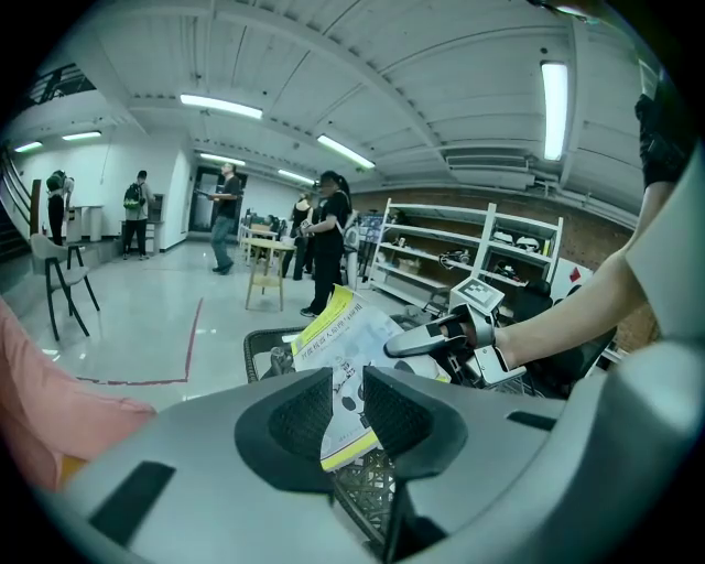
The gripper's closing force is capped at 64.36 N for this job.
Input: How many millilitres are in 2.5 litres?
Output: There are 2,500 millilitres in 2.5 litres.
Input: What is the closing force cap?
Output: 64.36 N
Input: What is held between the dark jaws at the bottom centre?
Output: It is a yellow and white book or booklet with Chinese writing on its cover.
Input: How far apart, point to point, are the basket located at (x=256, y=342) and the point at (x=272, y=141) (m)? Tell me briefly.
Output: 4.59 metres or so.
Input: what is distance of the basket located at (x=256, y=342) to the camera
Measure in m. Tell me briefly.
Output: 0.34 metres.
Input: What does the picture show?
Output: A fisheye view shows a gripper holding a yellow and white booklet, with a person's arm close by and people, shelves and chairs in a large white room behind.
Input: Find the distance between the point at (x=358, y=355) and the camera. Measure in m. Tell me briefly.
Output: 0.24 metres, roughly.
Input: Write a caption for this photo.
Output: A gripper holds a printed booklet in a bright workshop while people stand in the background.
